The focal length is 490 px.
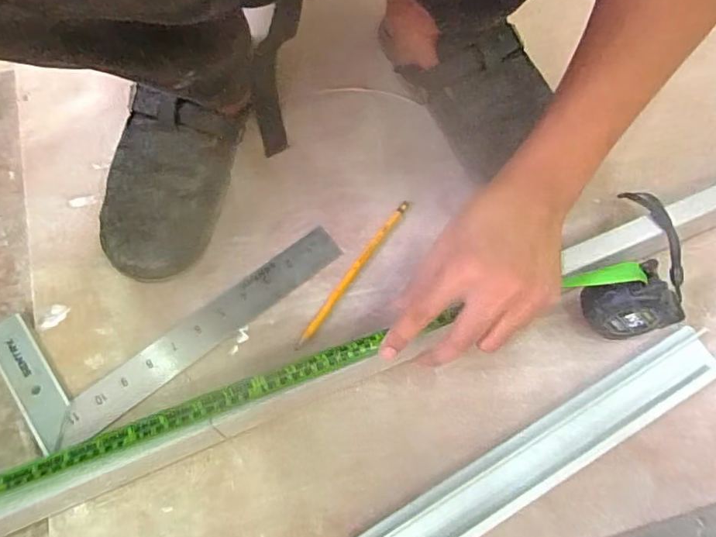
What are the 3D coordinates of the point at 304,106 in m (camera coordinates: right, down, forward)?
(-0.057, -0.171, 0.523)

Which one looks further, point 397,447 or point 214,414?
point 397,447

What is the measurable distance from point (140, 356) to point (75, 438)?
0.08m

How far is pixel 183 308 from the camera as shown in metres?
0.45

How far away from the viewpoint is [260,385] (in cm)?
37.7

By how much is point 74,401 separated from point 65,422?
0.02 m

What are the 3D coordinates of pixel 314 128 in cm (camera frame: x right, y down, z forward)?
(-4.6, -14.7, 51.7)

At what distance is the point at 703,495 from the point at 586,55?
1.156 ft

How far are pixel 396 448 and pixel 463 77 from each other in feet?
1.10

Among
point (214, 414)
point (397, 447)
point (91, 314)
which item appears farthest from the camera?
point (91, 314)

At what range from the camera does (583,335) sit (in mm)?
443

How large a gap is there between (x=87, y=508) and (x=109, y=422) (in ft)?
0.23

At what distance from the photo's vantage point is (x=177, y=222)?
44.1cm

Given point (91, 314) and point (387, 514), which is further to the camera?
point (91, 314)

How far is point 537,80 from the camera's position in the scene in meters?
0.48

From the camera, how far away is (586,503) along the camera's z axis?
0.40 m

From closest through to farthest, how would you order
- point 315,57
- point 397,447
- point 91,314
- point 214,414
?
point 214,414 < point 397,447 < point 91,314 < point 315,57

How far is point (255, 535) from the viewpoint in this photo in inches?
15.46

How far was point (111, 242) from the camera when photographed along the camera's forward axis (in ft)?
1.47

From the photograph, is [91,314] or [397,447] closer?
[397,447]

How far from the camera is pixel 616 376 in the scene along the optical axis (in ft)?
1.41

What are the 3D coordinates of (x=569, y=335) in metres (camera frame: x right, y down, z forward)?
(0.189, 0.060, 0.443)

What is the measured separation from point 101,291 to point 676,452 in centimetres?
52.7
